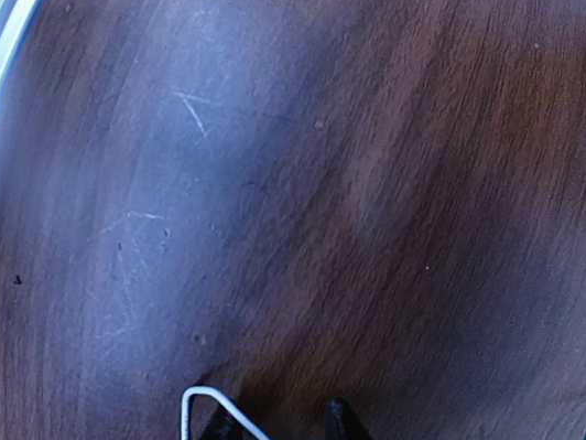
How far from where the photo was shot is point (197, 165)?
93 mm

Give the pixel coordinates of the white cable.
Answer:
(234, 408)

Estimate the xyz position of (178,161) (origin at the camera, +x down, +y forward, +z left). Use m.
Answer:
(-0.015, 0.093, 0.029)

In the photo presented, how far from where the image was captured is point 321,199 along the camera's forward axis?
93 millimetres

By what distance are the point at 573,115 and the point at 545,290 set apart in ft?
0.180

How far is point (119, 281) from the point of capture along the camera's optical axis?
0.094m

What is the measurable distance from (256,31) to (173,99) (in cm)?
2.9

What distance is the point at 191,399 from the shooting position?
0.316 feet

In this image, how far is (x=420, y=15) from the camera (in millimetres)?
90

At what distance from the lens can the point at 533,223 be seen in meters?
0.093

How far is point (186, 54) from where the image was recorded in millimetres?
91

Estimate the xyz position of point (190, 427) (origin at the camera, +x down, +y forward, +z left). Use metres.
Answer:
(0.062, 0.097, 0.030)

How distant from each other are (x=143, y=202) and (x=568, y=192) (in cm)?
12.4

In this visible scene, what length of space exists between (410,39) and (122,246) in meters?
0.096

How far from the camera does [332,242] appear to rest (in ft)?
0.307
